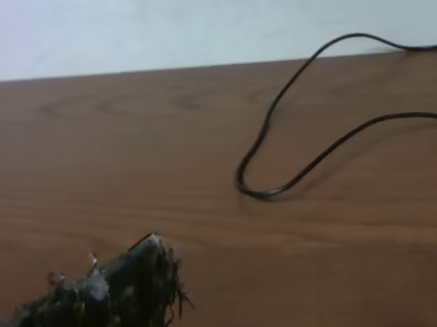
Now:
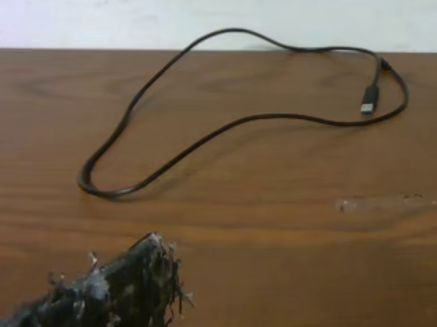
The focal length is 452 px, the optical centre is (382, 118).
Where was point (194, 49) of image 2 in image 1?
[319, 56]
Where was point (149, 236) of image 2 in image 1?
[299, 232]
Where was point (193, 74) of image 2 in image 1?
[321, 80]
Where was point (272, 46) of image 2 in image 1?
[390, 48]
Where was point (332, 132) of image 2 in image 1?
out of view
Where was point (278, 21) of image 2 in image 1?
[394, 23]
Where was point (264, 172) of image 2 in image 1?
[397, 171]
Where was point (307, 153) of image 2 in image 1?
[436, 150]
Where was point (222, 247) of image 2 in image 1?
[367, 243]
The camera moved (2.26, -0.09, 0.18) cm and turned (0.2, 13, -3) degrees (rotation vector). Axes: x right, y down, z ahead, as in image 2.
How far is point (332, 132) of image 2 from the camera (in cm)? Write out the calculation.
In image 1: out of view, so can't triangulate
Depth: about 44.9 cm
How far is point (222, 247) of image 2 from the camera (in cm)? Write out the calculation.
In image 1: (367, 243)
Lens distortion: small
With the camera's turn undone = (367, 243) rotated by (-0.2, -13, 3) degrees = (255, 245)
Parallax in x = 255 - 222 = 33 px
Pixels from centre = 255 - 382 = -127 px
Depth = (focal length * move right - pixels from centre * move ahead) / parallax = (452 * 2.26 - (-127) * 0.18) / 33 = (1021.52 - (-22.86)) / 33 = 1044.38 / 33 = 31.6 cm
